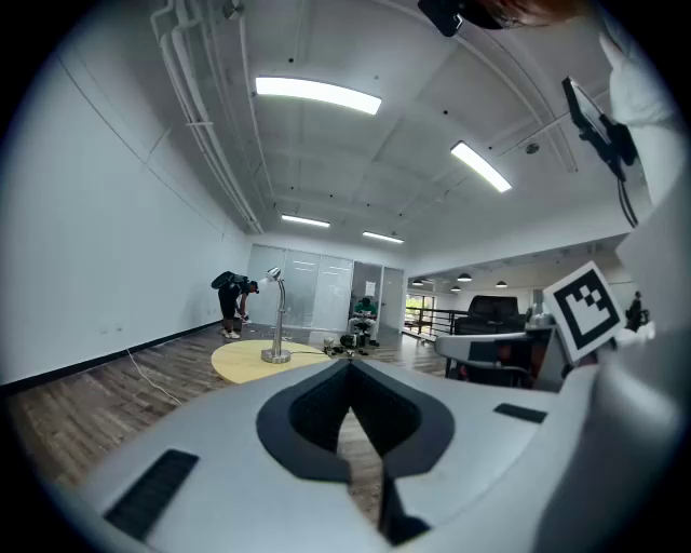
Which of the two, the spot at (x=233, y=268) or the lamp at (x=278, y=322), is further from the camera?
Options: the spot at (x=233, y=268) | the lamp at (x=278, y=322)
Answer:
the spot at (x=233, y=268)
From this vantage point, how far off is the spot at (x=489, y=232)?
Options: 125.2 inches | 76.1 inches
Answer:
125.2 inches
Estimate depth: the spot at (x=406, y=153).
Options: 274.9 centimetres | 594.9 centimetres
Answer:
274.9 centimetres
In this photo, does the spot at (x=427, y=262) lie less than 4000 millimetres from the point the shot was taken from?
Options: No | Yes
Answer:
No
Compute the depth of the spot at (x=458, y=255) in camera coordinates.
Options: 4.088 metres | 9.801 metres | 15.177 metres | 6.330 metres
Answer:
4.088 metres
